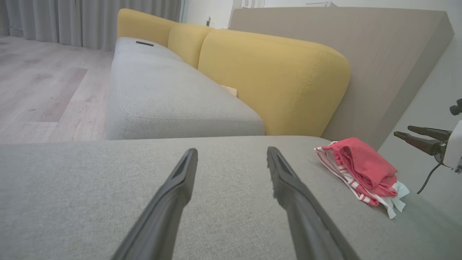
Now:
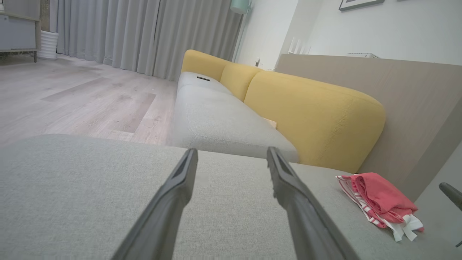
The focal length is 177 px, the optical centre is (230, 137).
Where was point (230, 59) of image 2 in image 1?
[176, 19]
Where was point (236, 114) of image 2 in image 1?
[188, 83]
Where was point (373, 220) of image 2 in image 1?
[363, 197]
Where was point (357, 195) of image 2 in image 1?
[342, 168]
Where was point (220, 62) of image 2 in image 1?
[165, 23]
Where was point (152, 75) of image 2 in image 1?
[81, 45]
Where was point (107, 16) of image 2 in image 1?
out of view
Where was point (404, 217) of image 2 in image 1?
[394, 187]
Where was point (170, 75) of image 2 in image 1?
[105, 43]
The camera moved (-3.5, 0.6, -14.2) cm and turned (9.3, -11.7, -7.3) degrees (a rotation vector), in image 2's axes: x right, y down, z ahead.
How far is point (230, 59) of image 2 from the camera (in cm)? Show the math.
In image 1: (176, 19)
Lens distortion: small
Without the rotation = (176, 19) rotated by (-9.3, 11.7, 7.3) degrees = (228, 57)
Shift in x = 228 - 230 = -2 px, too small to triangulate
Depth by eye: about 370.3 cm
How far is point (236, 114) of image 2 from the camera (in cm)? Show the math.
In image 1: (188, 83)
Lens distortion: small
Without the rotation = (188, 83) rotated by (-9.3, 11.7, 7.3) degrees = (231, 112)
Shift in x = 231 - 236 = -5 px, too small to triangulate
Depth by eye: about 99.3 cm
